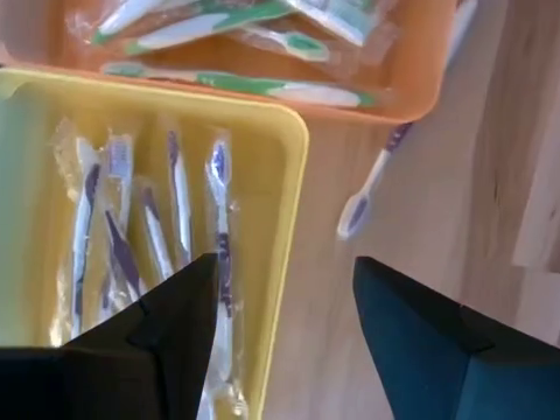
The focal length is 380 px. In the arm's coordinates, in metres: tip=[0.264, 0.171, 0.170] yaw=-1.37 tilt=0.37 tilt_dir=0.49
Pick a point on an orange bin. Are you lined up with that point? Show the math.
Orange bin: at (226, 47)
Going straight down, the gripper lands at: (294, 241)
Error right in the picture ≈ -0.044 m
Error up in the picture ≈ 0.131 m
Picture right, in the arm's axes = (cos(yaw), sin(yaw)) = (cos(-1.37), sin(-1.37)) = (0.199, -0.980)
Picture up, in the arm's axes = (-sin(yaw), cos(yaw)) = (0.980, 0.199)
Move = error right · picture right + error up · picture up = -0.044 · (0.199, -0.980) + 0.131 · (0.980, 0.199) = (0.120, 0.069) m
Goal = tip + move = (0.264, 0.171) + (0.120, 0.069) = (0.384, 0.240) m
Length of the move = √(0.120² + 0.069²) = 0.138 m
Lined up (within 0.02 m)? 0.138 ≥ 0.02, so no
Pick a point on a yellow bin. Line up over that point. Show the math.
Yellow bin: at (130, 233)
Going straight down, the gripper lands at: (294, 241)
Error right in the picture ≈ -0.113 m
Error up in the picture ≈ 0.007 m
Picture right, in the arm's axes = (cos(yaw), sin(yaw)) = (cos(-1.37), sin(-1.37)) = (0.199, -0.980)
Picture up, in the arm's axes = (-sin(yaw), cos(yaw)) = (0.980, 0.199)
Move = error right · picture right + error up · picture up = -0.113 · (0.199, -0.980) + 0.007 · (0.980, 0.199) = (-0.016, 0.112) m
Goal = tip + move = (0.264, 0.171) + (-0.016, 0.112) = (0.248, 0.283) m
Length of the move = √((-0.016)² + 0.112²) = 0.113 m
Lined up to begin with (within 0.02 m)? 0.113 ≥ 0.02, so no
